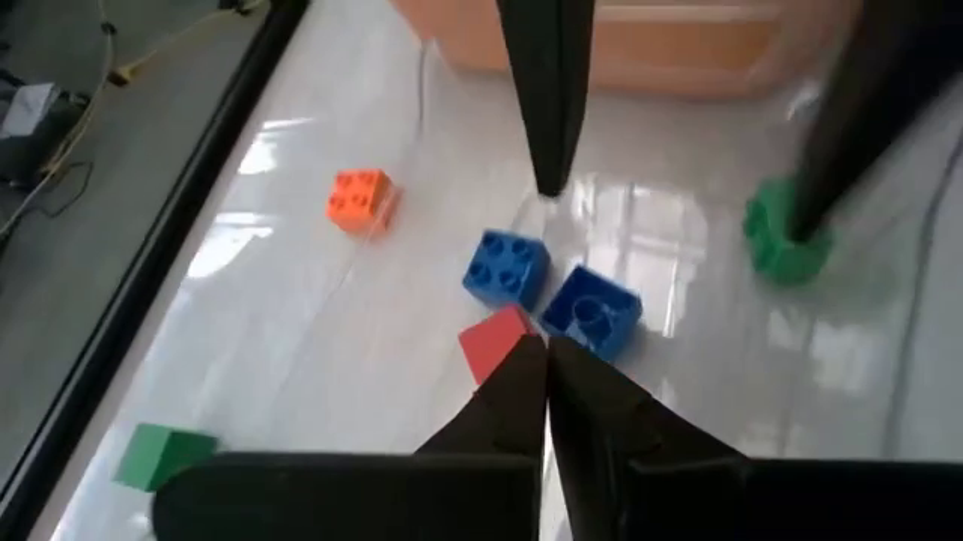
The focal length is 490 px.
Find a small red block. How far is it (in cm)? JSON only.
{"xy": [494, 344], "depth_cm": 20.9}
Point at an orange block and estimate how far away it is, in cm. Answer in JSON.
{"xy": [363, 199], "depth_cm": 28.9}
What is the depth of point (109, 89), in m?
2.533
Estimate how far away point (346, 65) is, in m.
0.386
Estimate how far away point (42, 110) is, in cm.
231.7
